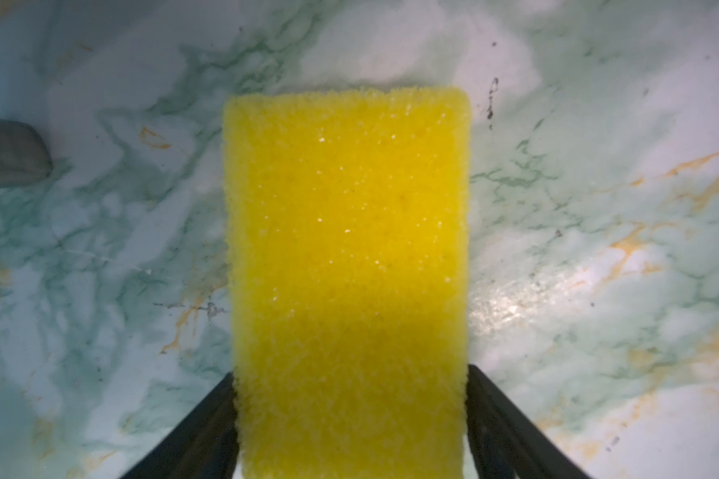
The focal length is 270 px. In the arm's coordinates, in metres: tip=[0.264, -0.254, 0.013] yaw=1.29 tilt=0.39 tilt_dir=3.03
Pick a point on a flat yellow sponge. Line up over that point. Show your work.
Flat yellow sponge: pixel (347, 234)
Going straight down, the gripper lands at: (350, 380)
Offset right in the image ≈ 0.000 m
Offset up in the image ≈ 0.050 m
Image right, in the arm's axes = (cos(yaw), sin(yaw)) = (cos(1.29), sin(1.29)) = (0.277, 0.961)
Image up, in the arm's axes = (-sin(yaw), cos(yaw)) = (-0.961, 0.277)
Move = offset right * image right + offset up * image up = 0.000 * (0.277, 0.961) + 0.050 * (-0.961, 0.277) = (-0.048, 0.014) m
New position = tip + move = (0.264, -0.254) + (-0.048, 0.014) = (0.216, -0.240) m
Distance to move = sqrt((-0.048)^2 + 0.014^2) = 0.050 m
Lined up before the move (within 0.02 m)? 0.050 >= 0.02, so no
